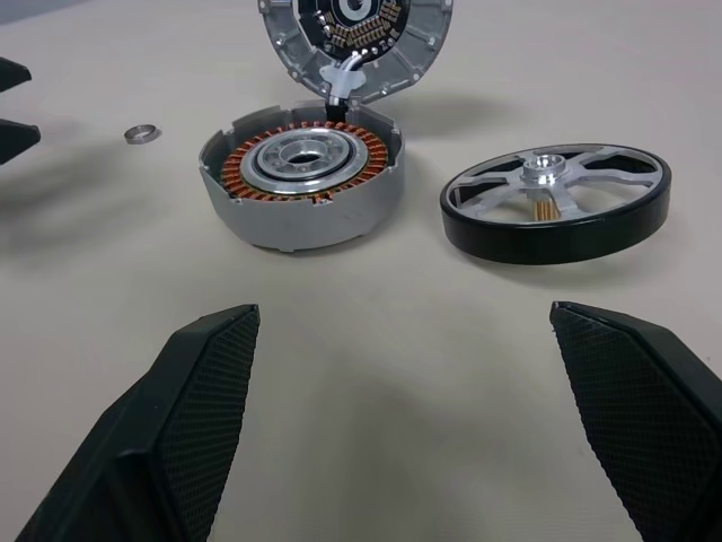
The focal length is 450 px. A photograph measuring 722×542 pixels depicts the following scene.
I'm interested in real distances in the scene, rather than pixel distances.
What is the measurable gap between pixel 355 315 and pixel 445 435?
57 millimetres

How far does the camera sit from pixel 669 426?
0.07m

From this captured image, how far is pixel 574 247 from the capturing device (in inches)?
5.52

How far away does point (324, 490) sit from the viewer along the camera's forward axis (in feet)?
0.35

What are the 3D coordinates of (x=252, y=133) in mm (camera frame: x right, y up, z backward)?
(-55, 70, -222)

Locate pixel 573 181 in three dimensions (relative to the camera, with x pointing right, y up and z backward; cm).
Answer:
(7.8, 3.4, -16.2)

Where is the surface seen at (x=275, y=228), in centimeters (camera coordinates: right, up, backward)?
(-3.5, 1.8, -17.9)

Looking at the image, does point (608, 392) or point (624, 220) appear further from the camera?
point (624, 220)

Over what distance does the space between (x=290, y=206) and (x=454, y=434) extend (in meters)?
0.10

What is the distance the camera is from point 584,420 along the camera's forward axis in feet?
0.29

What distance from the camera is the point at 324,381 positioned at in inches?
5.28

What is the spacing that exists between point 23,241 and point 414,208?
191 mm

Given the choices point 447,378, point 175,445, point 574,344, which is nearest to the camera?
point 175,445

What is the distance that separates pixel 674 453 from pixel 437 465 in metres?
0.06

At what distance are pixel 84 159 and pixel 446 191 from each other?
0.22 m

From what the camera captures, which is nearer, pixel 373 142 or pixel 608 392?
pixel 608 392

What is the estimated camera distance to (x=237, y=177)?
19.7cm

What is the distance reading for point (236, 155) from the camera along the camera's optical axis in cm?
21.0

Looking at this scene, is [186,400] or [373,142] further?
[373,142]

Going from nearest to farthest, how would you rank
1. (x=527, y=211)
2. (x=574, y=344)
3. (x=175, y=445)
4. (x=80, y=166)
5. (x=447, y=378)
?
(x=175, y=445) → (x=574, y=344) → (x=447, y=378) → (x=527, y=211) → (x=80, y=166)

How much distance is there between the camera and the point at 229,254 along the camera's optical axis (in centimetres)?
19.5

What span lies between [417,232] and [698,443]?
0.14 meters

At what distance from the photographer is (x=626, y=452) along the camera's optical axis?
0.07m
